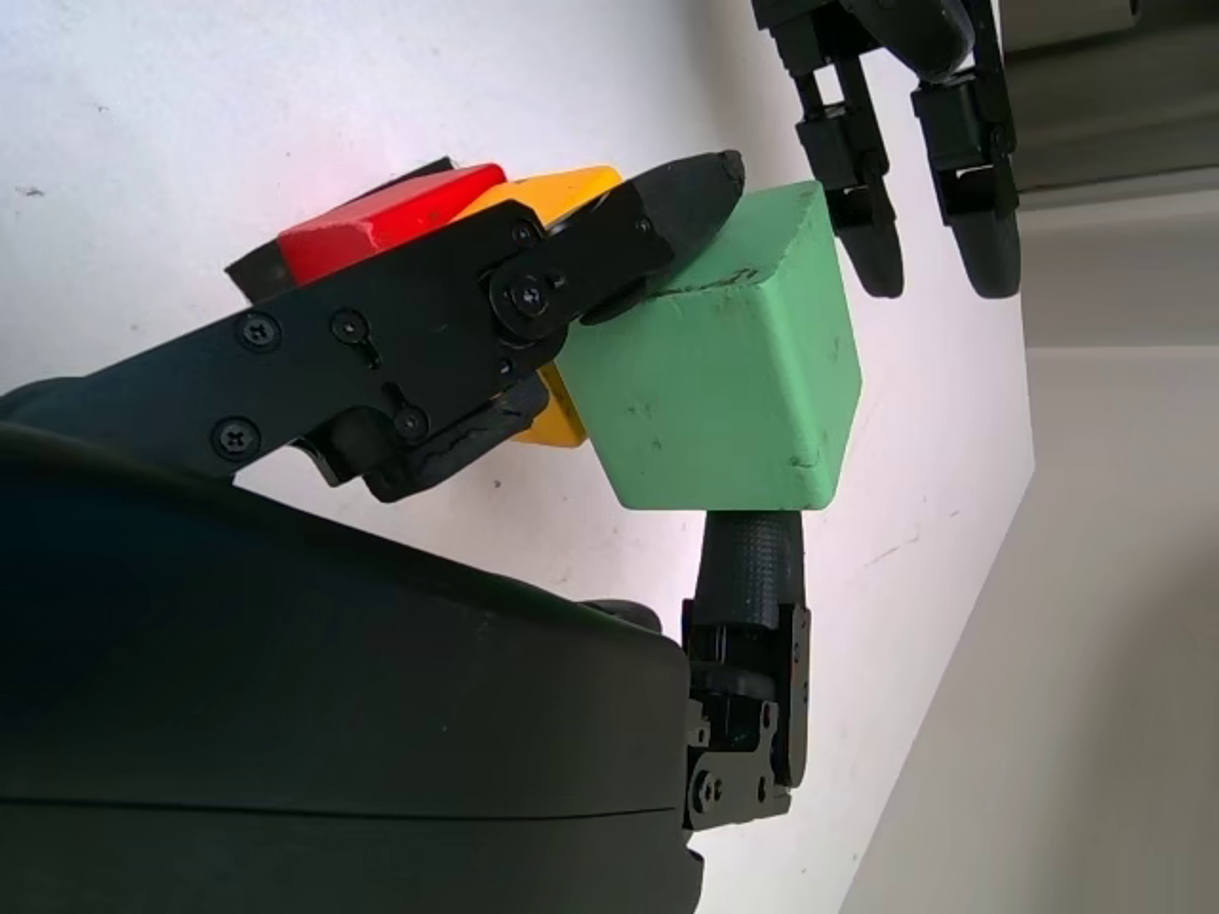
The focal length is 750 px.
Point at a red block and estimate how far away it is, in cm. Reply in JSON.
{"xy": [391, 218], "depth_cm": 19.0}
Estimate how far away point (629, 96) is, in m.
0.32
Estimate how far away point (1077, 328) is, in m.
1.25
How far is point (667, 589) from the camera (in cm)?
38.3
